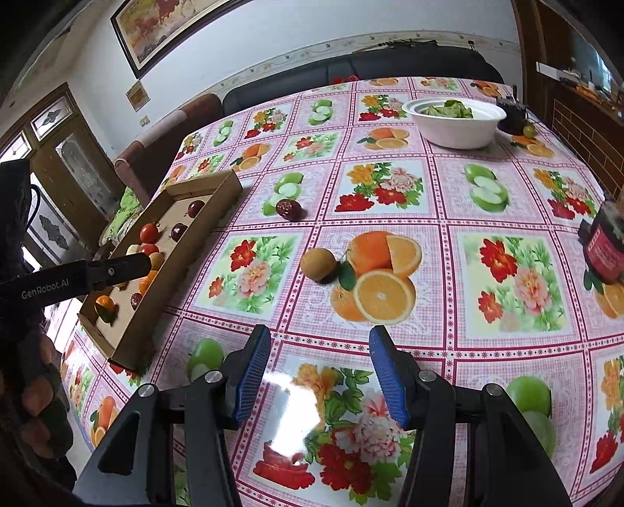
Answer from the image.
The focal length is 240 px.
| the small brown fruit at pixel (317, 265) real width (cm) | 2.8 |
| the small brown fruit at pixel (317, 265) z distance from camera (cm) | 18.7 |
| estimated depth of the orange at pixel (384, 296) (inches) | 6.8 |
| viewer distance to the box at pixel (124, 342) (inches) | 7.0 |
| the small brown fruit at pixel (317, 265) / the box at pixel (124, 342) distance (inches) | 8.4 |
